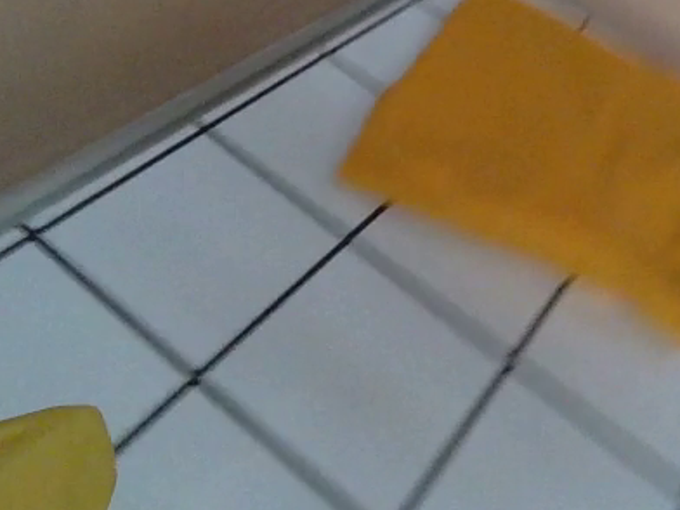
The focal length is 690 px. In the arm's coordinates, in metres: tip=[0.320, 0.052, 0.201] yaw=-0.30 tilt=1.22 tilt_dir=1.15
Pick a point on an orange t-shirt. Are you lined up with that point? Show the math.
Orange t-shirt: pixel (549, 148)
Where the gripper would land if lowered vertically: below the image
Error right in the image ~ 0.117 m
Error up in the image ~ 0.258 m
Image right, in the arm's axes = (cos(yaw), sin(yaw)) = (cos(-0.30), sin(-0.30)) = (0.955, -0.296)
Image up, in the arm's axes = (-sin(yaw), cos(yaw)) = (0.296, 0.955)
Move = error right * image right + error up * image up = 0.117 * (0.955, -0.296) + 0.258 * (0.296, 0.955) = (0.188, 0.212) m
New position = tip + move = (0.320, 0.052) + (0.188, 0.212) = (0.508, 0.264) m
Distance to move = sqrt(0.188**2 + 0.212**2) = 0.283 m
Lined up (within 0.02 m)? 0.283 >= 0.02, so no
